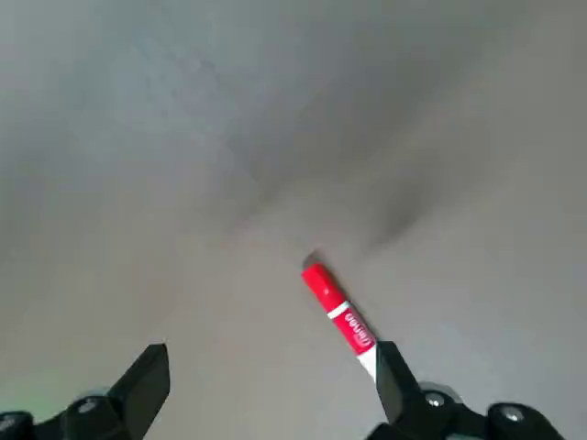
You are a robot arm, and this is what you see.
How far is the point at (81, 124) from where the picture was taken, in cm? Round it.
30 cm
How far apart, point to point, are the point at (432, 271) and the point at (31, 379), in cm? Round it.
35 cm
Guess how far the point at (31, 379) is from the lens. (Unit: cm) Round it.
31 cm
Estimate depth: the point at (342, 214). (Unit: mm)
236 mm
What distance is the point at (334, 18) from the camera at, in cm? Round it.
24 cm
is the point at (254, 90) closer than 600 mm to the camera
yes
